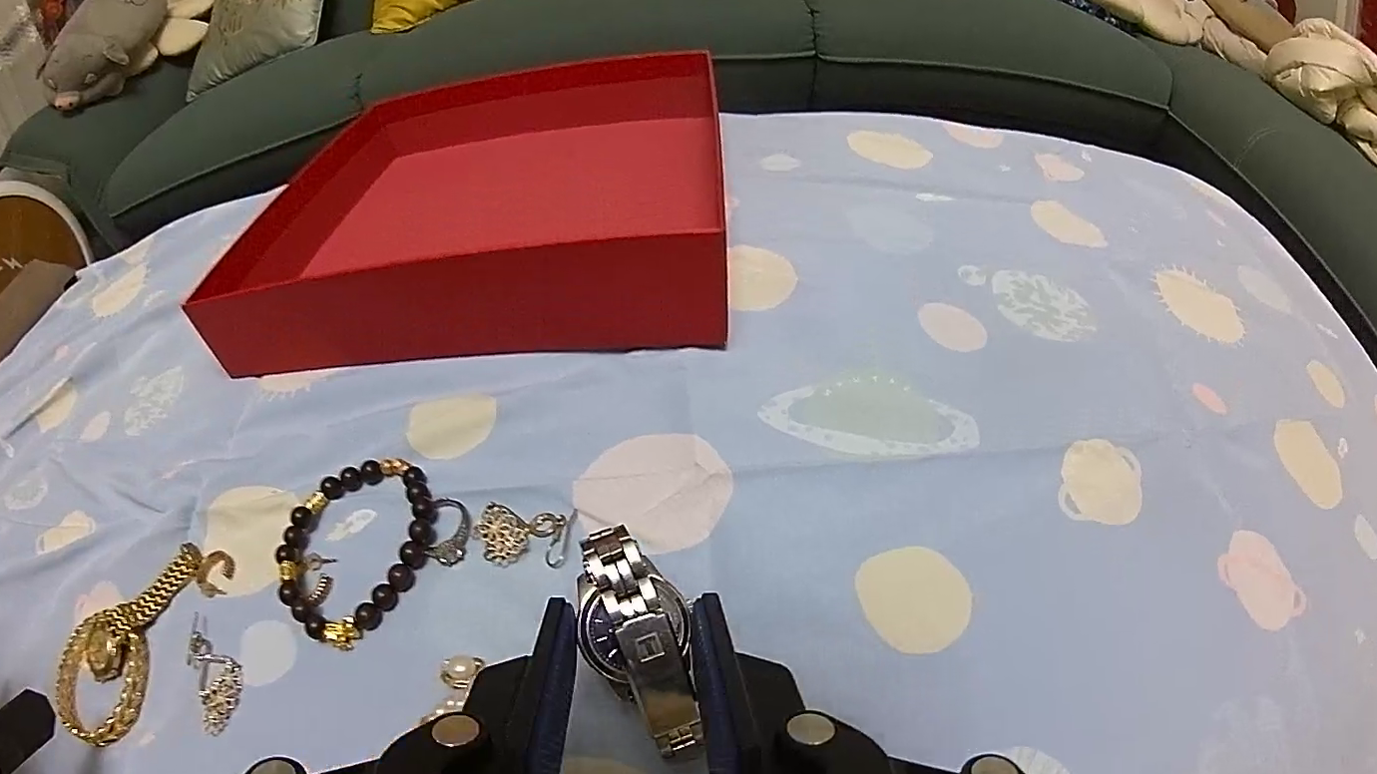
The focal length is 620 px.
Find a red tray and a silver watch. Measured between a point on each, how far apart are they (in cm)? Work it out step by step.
Red tray: pixel (543, 208), depth: about 30.8 cm
Silver watch: pixel (632, 614), depth: about 11.4 cm
Offset in the image plane: about 16.8 cm
Depth offset = 30.8 - 11.4 = 19.4 cm
Straight-line distance = sqrt(offset in the image plane^2 + depth offset^2) = sqrt(16.8^2 + 19.4^2) = 25.7 cm
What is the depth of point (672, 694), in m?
0.113
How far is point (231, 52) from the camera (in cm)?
95.6
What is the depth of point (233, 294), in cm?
21.3
